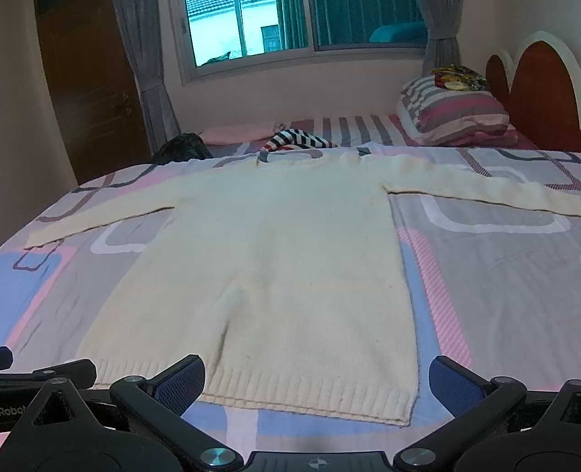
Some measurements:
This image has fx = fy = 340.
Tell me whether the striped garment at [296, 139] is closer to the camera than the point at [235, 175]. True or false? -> false
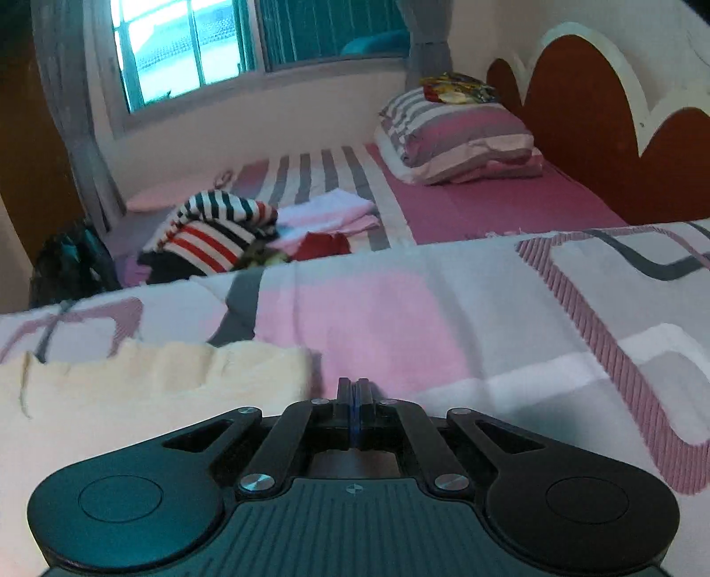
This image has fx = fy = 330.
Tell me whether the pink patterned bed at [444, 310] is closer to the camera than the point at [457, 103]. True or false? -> true
